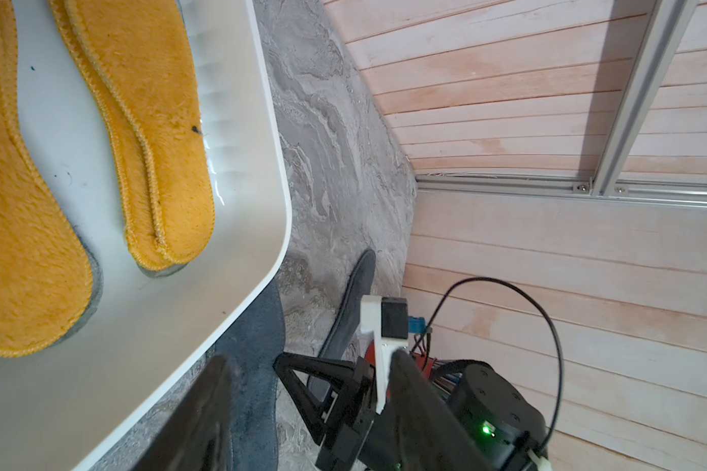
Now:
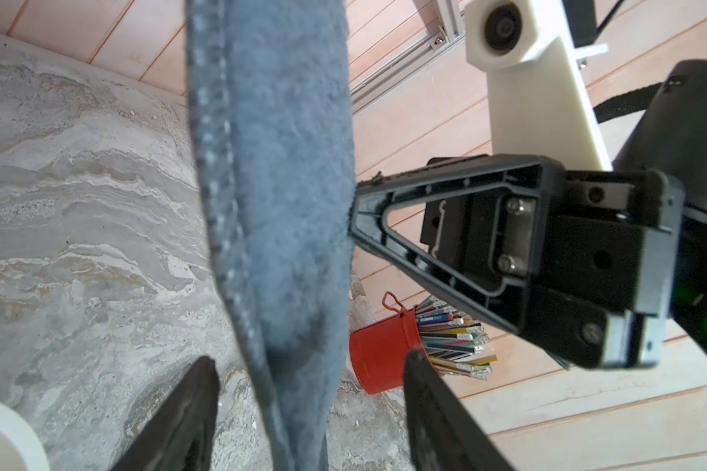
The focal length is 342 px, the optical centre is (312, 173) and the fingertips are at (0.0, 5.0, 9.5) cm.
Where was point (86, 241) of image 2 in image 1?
[303, 149]
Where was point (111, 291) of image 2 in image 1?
[298, 186]
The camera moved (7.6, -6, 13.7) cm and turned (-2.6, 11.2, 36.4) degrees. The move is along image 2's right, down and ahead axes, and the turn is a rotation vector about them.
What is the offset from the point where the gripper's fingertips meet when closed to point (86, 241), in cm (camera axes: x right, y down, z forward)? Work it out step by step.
Same point in image 1: (303, 149)
Lens distortion: small
Without the rotation = (303, 149) rotated by (2.6, -11.2, -36.4) degrees = (221, 165)
Disparity in x = 221 - 86 = 135 px
Pixels from centre = 221 - 312 = -91 px
Depth = (focal length × move right - pixels from centre × move ahead) / disparity = (342 × 7.6 - (-91) × 13.7) / 135 = (2599.2 - (-1246.7)) / 135 = 3845.9 / 135 = 28.5 cm
Right of the camera ≈ -18.8 cm
Down from the camera ≈ 5.3 cm
From the fingertips = (right, down, depth) - fingertips = (-18.8, 5.3, 28.5) - (0.0, 5.0, 9.5) = (-18.8, 0.3, 19.0) cm
Between the fingers? no
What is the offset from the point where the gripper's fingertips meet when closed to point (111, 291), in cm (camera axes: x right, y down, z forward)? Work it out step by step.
Same point in image 1: (298, 186)
Lens distortion: small
Without the rotation = (298, 186) rotated by (2.6, -11.2, -36.4) degrees = (240, 198)
Disparity in x = 240 - 111 = 129 px
Pixels from centre = 240 - 312 = -72 px
Depth = (focal length × move right - pixels from centre × move ahead) / disparity = (342 × 7.6 - (-72) × 13.7) / 129 = (2599.2 - (-986.4)) / 129 = 3585.6 / 129 = 27.8 cm
Right of the camera ≈ -16.3 cm
Down from the camera ≈ 9.0 cm
From the fingertips = (right, down, depth) - fingertips = (-16.3, 9.0, 27.8) - (0.0, 5.0, 9.5) = (-16.3, 4.0, 18.3) cm
Between the fingers? no
